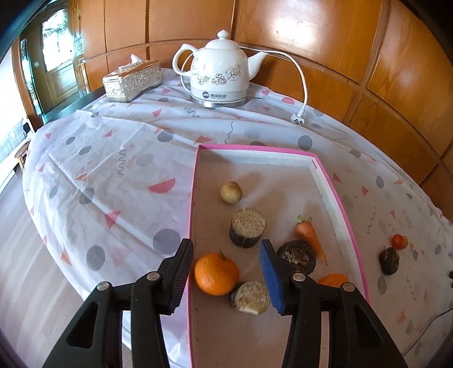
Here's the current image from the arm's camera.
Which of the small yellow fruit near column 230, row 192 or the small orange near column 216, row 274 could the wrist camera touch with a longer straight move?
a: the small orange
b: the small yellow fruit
b: the small yellow fruit
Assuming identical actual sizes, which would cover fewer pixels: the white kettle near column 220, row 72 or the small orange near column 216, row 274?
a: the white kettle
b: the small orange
a: the white kettle
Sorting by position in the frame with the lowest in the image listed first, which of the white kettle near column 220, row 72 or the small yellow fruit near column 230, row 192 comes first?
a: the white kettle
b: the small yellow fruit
b: the small yellow fruit
